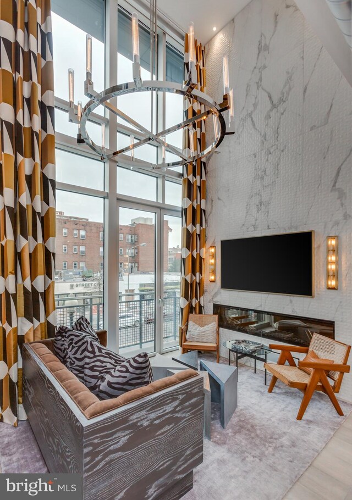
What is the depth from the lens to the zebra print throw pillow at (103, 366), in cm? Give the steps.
Edge pixels: (118, 355), (90, 391)
True size across the view ~ 31.2 cm
Size in pixels = sqrt((118 - 90)**2 + (391 - 355)**2) = 46 px
Focal length ~ 270 px
Depth = focal length * true size / size in pixels = 270 * 31.2 / 46 = 183.1 cm
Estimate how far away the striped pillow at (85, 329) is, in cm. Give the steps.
Edge pixels: (71, 326), (99, 341)
True size across the view ~ 30.6 cm
Size in pixels = sqrt((99 - 71)**2 + (341 - 326)**2) = 32 px
Depth = focal length * true size / size in pixels = 270 * 30.6 / 32 = 258.2 cm
